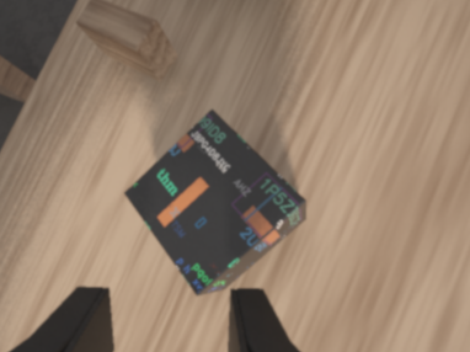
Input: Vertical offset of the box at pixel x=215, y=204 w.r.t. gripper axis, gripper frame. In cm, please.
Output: up: 2.5
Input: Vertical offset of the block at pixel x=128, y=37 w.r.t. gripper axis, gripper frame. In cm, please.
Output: up: 12.0
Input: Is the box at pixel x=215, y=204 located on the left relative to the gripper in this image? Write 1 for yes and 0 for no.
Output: 0
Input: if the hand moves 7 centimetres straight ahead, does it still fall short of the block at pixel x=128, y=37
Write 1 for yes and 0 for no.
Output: 1
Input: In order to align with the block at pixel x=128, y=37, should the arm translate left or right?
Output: left
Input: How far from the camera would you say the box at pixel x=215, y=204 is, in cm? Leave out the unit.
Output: 13.9
